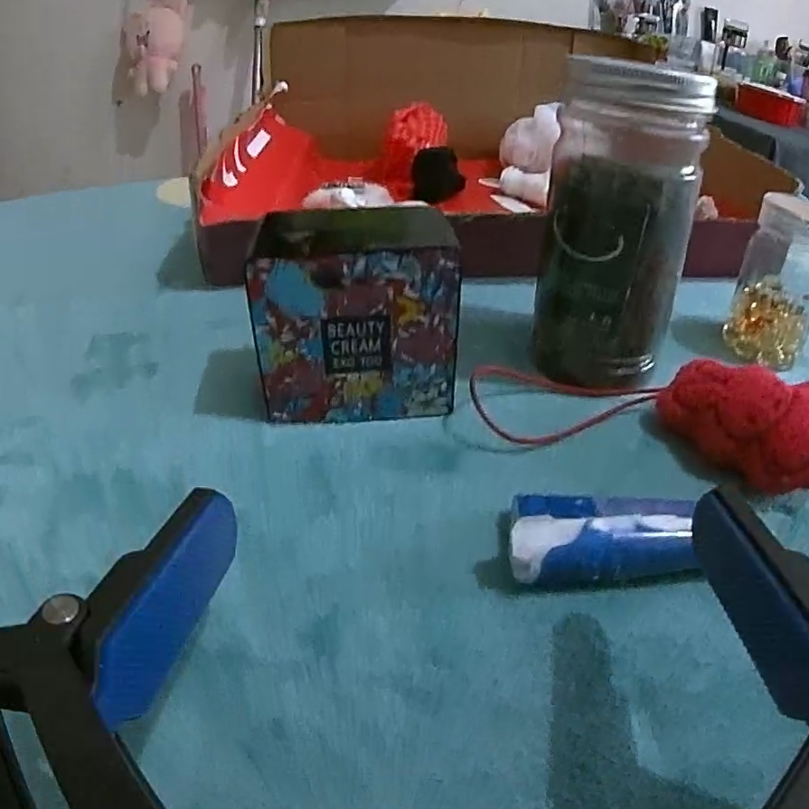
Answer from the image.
Query: Which direction, right or left, gets the patterned Beauty Cream box seen at column 352, row 296 over to the blue roll?
Result: Right
Query: Compared with 4cm, is the patterned Beauty Cream box seen at column 352, row 296 wider? Return a boolean.
Result: True
Query: Please state whether the patterned Beauty Cream box seen at column 352, row 296 is down or up from the blue roll in the image frame.
Result: Up
